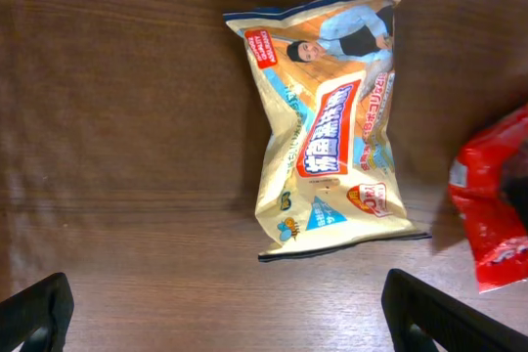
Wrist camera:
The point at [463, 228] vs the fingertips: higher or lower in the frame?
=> higher
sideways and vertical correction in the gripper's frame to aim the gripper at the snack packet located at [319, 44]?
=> right 6.4 cm, then up 5.8 cm
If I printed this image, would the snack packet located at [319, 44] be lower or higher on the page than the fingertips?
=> higher
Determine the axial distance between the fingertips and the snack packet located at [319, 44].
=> around 17.3 cm
